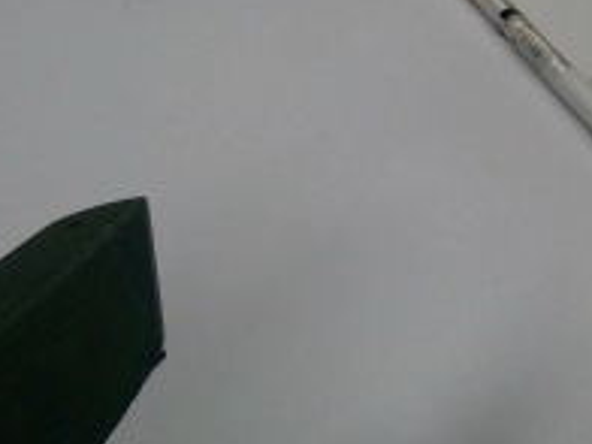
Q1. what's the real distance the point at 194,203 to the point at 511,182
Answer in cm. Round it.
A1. roughly 10 centimeters

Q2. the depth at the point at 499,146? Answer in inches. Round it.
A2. That's 9 inches.

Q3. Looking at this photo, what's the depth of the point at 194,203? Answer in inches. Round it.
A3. I'd say 8 inches.

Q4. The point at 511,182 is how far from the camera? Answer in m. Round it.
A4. Looks like 0.21 meters.

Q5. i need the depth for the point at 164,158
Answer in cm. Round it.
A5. 20 centimeters or so.

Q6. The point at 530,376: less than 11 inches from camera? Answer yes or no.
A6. Yes

